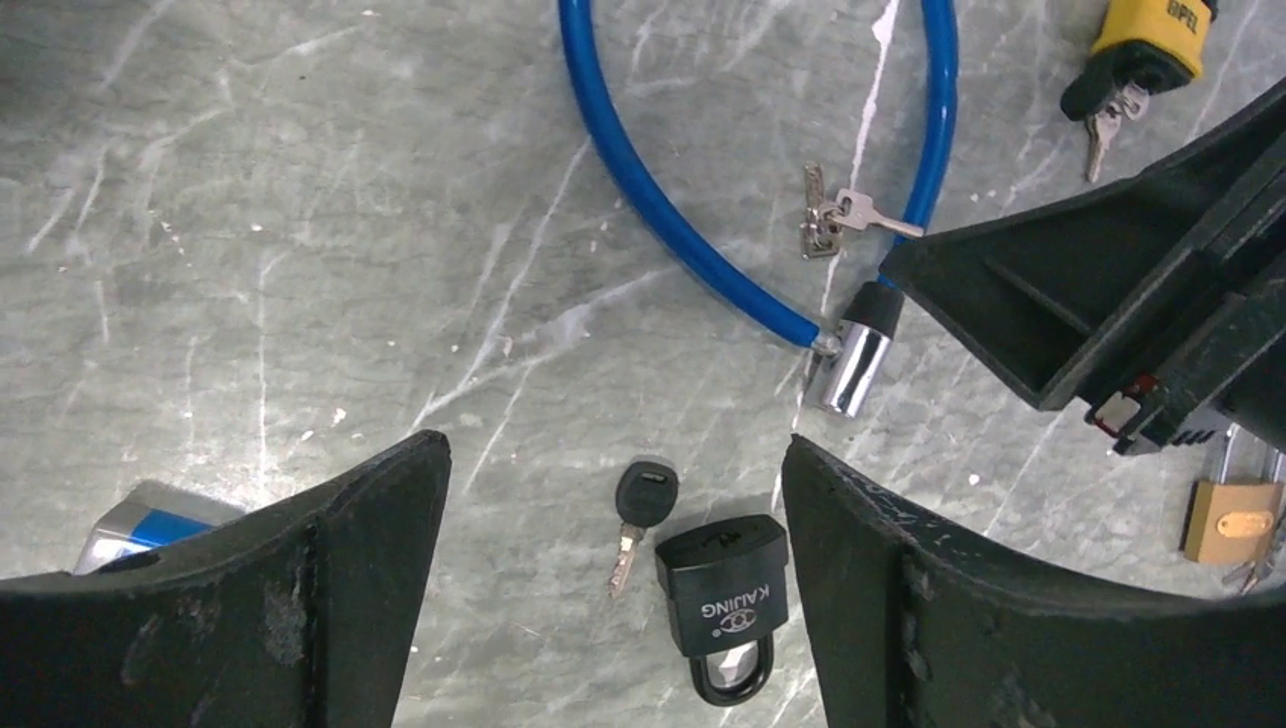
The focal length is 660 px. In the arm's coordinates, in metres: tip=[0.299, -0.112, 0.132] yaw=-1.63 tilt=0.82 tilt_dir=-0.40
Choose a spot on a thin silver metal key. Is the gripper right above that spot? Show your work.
Thin silver metal key: pixel (1104, 122)
Where the gripper would land: (524, 375)
Offset right in the picture: about 0.293 m
Offset up in the picture: about 0.122 m
Picture right, in the arm's axes = (cos(yaw), sin(yaw)) = (cos(-1.63), sin(-1.63)) = (-0.059, -0.998)
Picture up, in the arm's axes = (-sin(yaw), cos(yaw)) = (0.998, -0.059)
Move = offset right * picture right + offset up * picture up = 0.293 * (-0.059, -0.998) + 0.122 * (0.998, -0.059) = (0.104, -0.300) m
New position = tip + move = (0.299, -0.112) + (0.104, -0.300) = (0.403, -0.412) m
Length of the move = sqrt(0.104^2 + (-0.300)^2) = 0.318 m
Lined up (within 0.02 m)? 0.318 >= 0.02, so no
